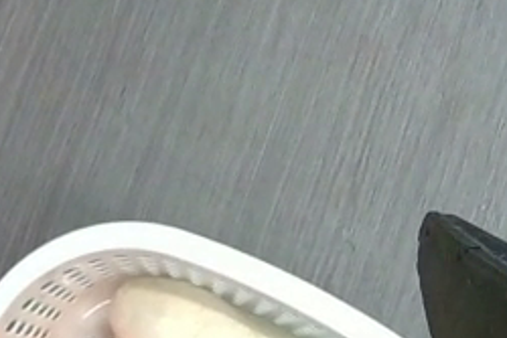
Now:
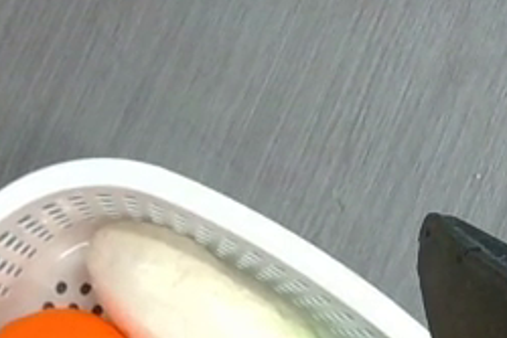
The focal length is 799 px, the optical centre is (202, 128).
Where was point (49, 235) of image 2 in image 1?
[72, 296]
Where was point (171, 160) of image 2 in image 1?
[184, 214]
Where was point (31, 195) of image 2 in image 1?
[51, 263]
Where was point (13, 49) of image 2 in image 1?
[25, 119]
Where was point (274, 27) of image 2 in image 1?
[274, 78]
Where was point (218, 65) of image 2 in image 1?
[222, 119]
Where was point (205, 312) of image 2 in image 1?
out of view
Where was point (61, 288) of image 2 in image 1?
out of view
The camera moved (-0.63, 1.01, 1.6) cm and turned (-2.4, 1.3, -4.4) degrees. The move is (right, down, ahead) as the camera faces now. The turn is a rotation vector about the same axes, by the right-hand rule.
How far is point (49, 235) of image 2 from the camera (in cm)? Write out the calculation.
Match in image 1: (72, 296)
Lens distortion: small
Corrected for the turn = (72, 296) rotated by (2.4, -1.3, 4.4) degrees = (43, 251)
Disparity in y = 251 - 235 = 16 px
Pixels from centre = 251 - 128 = 123 px
Depth = (focal length * move down - pixels from centre * move ahead) / disparity = (799 * 1.01 - 123 * 1.6) / 16 = (806.99 - 196.8) / 16 = 610.19 / 16 = 38.1 cm
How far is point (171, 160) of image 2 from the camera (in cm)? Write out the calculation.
Match in image 1: (184, 214)
Lens distortion: small
Corrected for the turn = (184, 214) rotated by (2.4, -1.3, 4.4) degrees = (161, 178)
Disparity in y = 178 - 160 = 18 px
Pixels from centre = 178 - 128 = 50 px
Depth = (focal length * move down - pixels from centre * move ahead) / disparity = (799 * 1.01 - 50 * 1.6) / 18 = (806.99 - 80) / 18 = 726.99 / 18 = 40.4 cm
